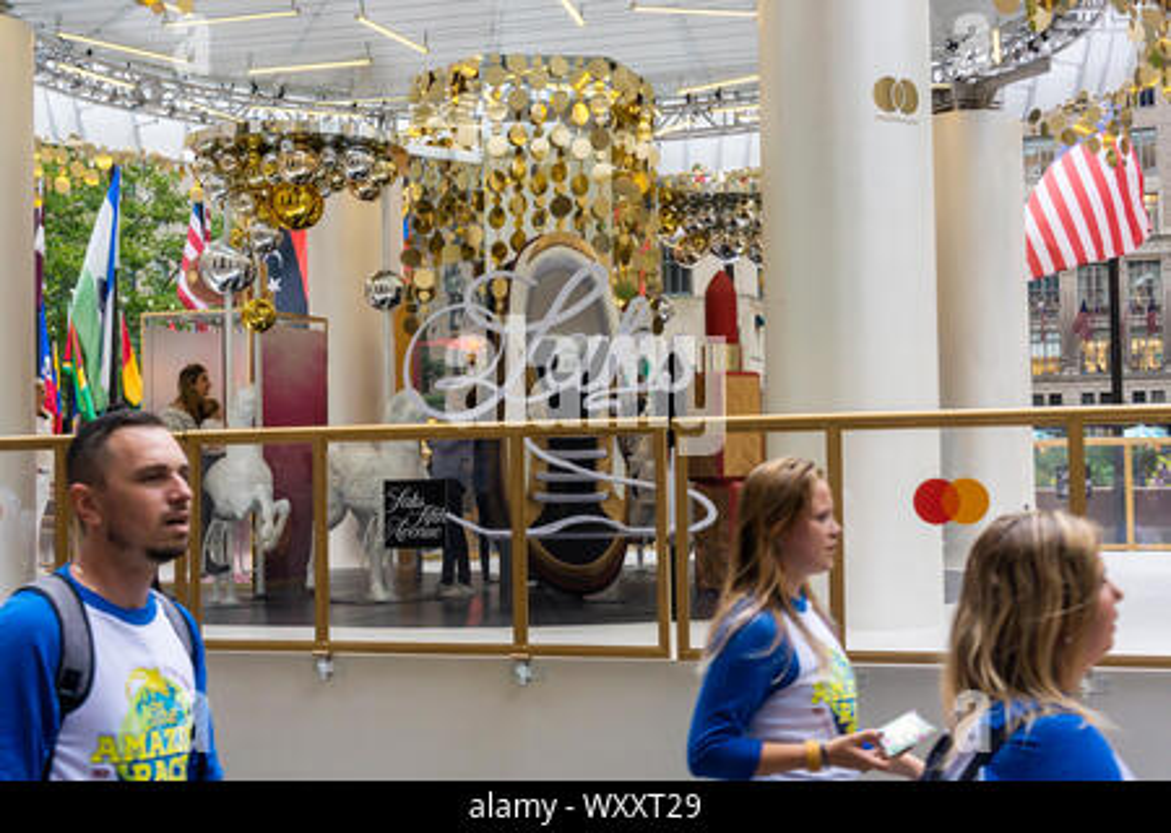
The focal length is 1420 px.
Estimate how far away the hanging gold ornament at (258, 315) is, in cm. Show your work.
Endpoints: (240, 315), (277, 315)
Actual size ≈ 24.3 cm
Size in pixels = 277 - 240 = 37 px
Distance from the camera = focal length * actual size / size in pixels = 1420 * 24.3 / 37 = 932.6 cm
